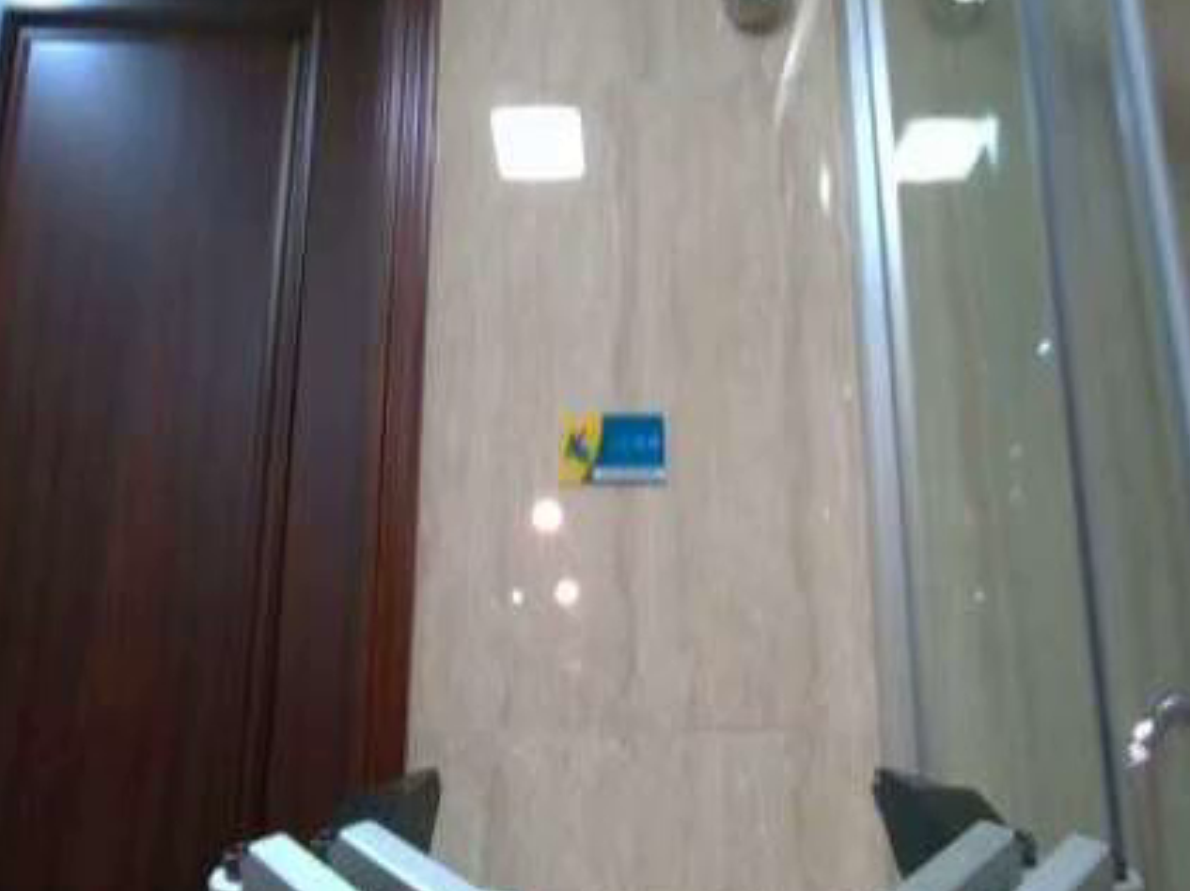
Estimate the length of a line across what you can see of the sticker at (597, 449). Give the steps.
Real size: about 10.5 cm
Opposite edges: (562, 449), (664, 449)
Size in the image = 664 - 562 = 102 px
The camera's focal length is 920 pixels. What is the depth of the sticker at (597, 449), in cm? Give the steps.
Distance = focal length * real size / size in the image = 920 * 10.5 / 102 = 94.7 cm
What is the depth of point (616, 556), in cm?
92.4
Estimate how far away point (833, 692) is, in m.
0.894
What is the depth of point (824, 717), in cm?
88.7
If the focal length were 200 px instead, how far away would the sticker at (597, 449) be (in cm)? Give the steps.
Distance = focal length * real size / size in the image = 200 * 10.5 / 102 = 20.6 cm
